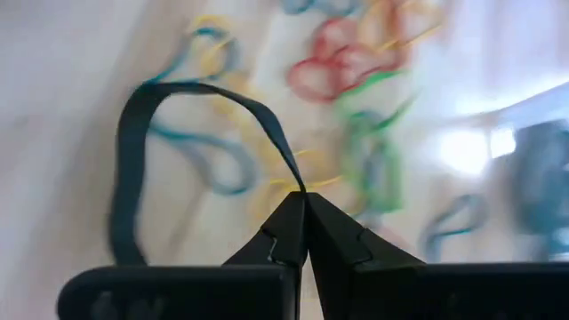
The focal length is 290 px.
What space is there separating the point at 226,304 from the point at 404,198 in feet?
0.725

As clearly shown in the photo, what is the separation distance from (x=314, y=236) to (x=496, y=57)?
0.352 meters

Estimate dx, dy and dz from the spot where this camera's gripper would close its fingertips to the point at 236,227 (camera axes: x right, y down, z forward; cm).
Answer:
(-3.9, 2.3, 6.5)

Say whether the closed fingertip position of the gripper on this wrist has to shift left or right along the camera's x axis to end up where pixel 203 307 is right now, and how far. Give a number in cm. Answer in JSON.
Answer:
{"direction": "left", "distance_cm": 2.0}

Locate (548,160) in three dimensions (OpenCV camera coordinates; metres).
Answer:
(0.283, 0.002, 0.305)

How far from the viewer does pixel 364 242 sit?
0.225ft

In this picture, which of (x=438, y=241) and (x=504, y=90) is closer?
(x=438, y=241)

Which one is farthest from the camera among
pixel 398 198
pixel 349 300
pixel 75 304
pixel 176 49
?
pixel 398 198

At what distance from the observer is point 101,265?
14.4 cm

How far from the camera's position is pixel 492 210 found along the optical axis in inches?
10.65

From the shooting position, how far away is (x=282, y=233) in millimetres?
72

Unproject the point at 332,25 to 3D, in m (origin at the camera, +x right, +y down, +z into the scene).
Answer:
(0.040, -0.107, 0.232)

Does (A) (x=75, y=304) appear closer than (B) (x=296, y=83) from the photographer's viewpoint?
Yes

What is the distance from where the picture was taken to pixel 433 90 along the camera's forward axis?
0.267 metres

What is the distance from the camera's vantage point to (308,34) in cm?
22.1

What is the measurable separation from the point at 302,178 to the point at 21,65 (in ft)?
0.546

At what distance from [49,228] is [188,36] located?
0.429 ft

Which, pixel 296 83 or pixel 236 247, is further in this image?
pixel 296 83

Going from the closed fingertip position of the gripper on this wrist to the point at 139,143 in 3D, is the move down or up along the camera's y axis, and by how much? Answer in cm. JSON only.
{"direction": "up", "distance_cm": 2.7}

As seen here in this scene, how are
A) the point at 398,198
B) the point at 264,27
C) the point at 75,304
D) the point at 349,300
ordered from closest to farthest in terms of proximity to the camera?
the point at 75,304 → the point at 349,300 → the point at 264,27 → the point at 398,198

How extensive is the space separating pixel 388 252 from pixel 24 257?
0.161m

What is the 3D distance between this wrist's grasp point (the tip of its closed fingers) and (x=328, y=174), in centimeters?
9.9

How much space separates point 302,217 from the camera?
0.083 metres

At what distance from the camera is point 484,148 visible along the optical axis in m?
0.283

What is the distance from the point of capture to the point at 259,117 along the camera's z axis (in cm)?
19.2

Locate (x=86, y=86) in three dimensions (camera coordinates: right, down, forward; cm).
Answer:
(-10.6, -3.9, 15.6)

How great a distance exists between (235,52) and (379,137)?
127 mm
